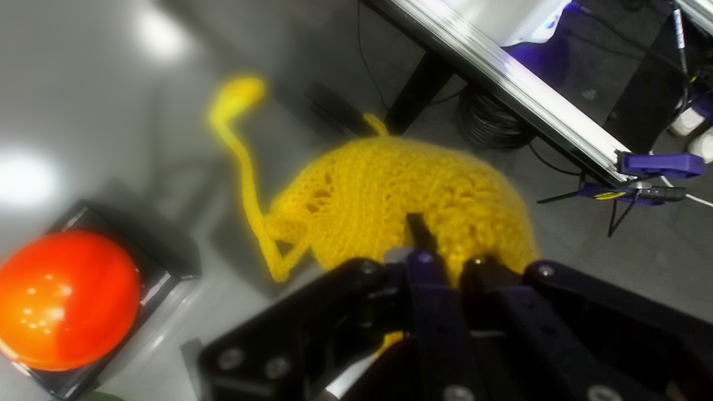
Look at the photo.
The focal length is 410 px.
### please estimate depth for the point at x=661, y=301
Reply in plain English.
The point at x=661, y=301 lies at roughly 1436 millimeters from the camera.

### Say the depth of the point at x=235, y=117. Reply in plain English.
The distance from the camera to the point at x=235, y=117 is 392 millimeters.

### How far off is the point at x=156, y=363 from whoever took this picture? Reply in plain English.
The distance from the camera to the point at x=156, y=363 is 347 millimeters.

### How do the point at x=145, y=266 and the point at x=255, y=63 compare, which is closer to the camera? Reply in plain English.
From the camera's viewpoint, the closer of the point at x=145, y=266 and the point at x=255, y=63 is the point at x=145, y=266.

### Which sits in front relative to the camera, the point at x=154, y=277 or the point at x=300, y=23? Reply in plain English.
Comparing the point at x=154, y=277 with the point at x=300, y=23, the nearer to the camera is the point at x=154, y=277.

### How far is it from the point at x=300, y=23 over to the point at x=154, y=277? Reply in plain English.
The point at x=300, y=23 and the point at x=154, y=277 are 1310 millimeters apart.

